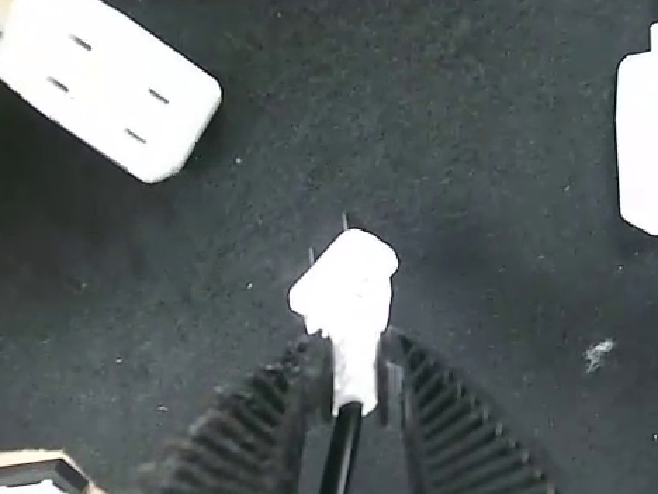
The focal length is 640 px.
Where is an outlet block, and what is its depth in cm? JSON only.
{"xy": [103, 73], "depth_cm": 15.8}
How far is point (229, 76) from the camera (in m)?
0.176
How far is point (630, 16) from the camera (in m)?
0.177
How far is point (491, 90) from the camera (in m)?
0.182
